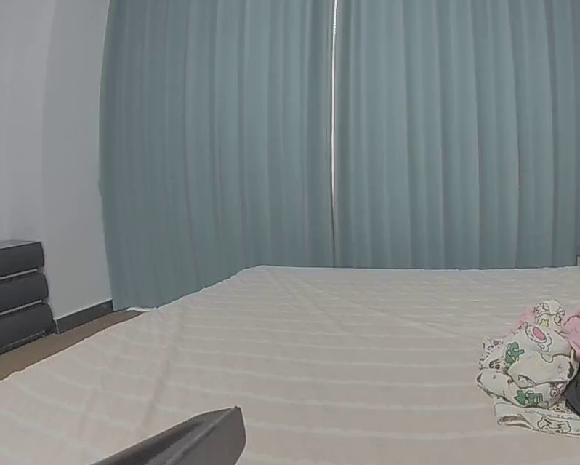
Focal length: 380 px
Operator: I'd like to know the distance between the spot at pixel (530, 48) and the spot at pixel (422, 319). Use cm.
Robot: 162 cm
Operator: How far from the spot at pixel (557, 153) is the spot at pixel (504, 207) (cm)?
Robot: 42 cm
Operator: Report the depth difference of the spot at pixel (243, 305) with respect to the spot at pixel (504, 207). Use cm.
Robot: -50 cm
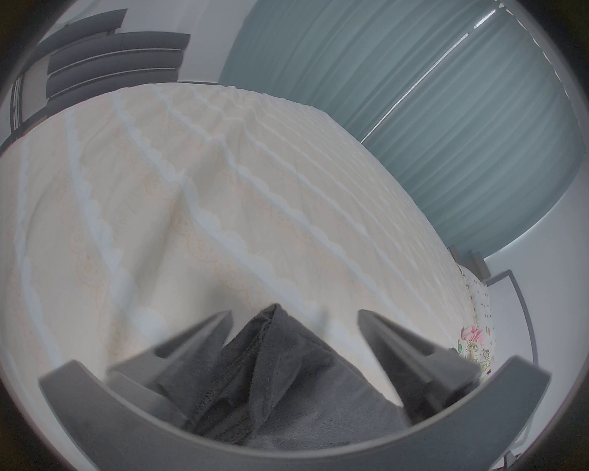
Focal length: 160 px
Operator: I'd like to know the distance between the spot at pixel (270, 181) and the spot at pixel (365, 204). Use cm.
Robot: 21 cm
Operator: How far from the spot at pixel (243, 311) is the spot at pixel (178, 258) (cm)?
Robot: 5 cm
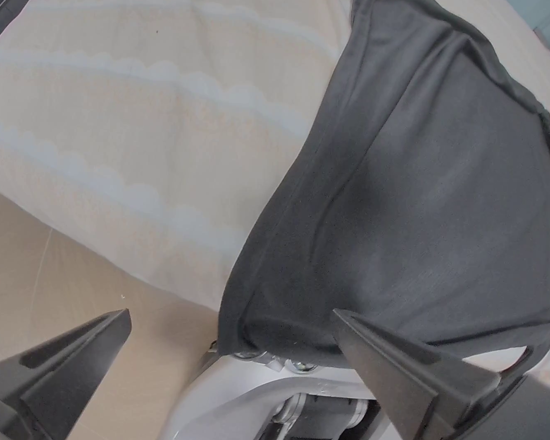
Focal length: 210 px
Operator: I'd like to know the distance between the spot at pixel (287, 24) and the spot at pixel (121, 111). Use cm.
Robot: 13 cm
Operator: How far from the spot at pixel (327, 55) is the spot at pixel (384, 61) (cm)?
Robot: 4 cm
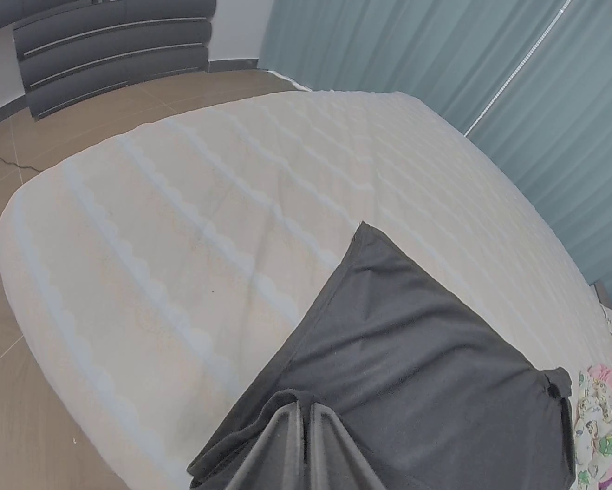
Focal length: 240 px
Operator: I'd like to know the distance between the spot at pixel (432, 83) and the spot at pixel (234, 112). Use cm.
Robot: 143 cm
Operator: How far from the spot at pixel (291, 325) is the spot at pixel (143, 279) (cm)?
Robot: 13 cm
